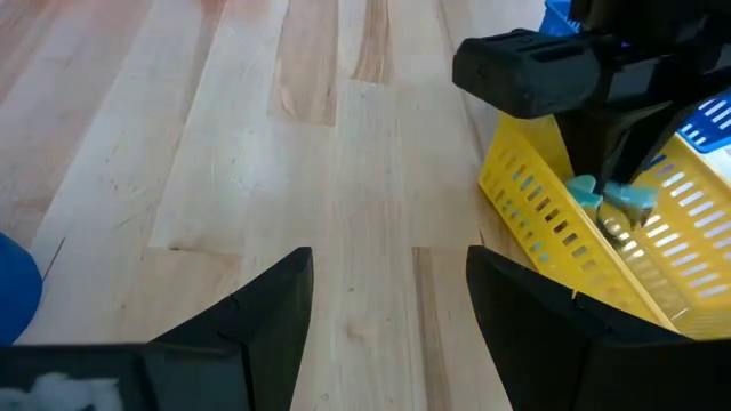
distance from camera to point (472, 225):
221 mm
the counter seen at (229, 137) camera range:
215 mm
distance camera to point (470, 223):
221 mm
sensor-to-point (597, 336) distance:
62 mm
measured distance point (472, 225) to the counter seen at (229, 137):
152 mm
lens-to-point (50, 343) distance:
144 mm
